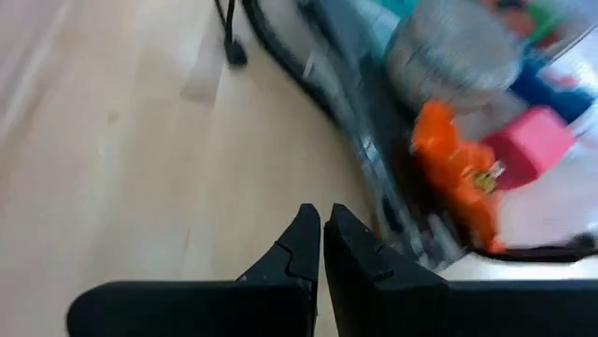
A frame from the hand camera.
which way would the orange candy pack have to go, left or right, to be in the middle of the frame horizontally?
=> left
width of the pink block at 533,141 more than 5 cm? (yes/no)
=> no
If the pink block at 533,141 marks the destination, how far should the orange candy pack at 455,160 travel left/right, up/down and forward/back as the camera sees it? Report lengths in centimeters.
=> right 5.7 cm; up 1.1 cm; forward 2.8 cm
